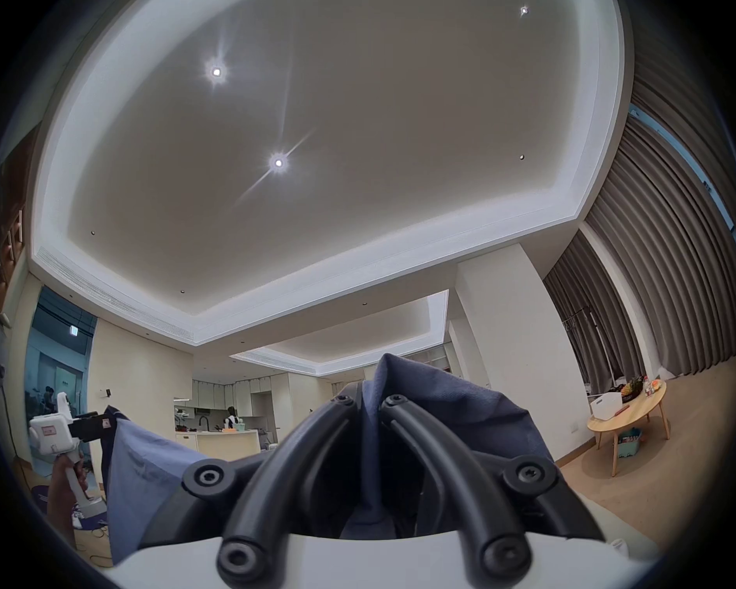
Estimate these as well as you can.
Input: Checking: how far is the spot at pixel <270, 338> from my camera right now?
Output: 3.00 m
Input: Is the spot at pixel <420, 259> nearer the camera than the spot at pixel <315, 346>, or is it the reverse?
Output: the spot at pixel <420, 259>
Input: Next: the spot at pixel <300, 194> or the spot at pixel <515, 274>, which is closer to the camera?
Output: the spot at pixel <300, 194>
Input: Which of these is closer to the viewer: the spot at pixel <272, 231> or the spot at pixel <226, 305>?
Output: the spot at pixel <272, 231>
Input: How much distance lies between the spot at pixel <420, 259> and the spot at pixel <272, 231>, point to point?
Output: 1.48 m
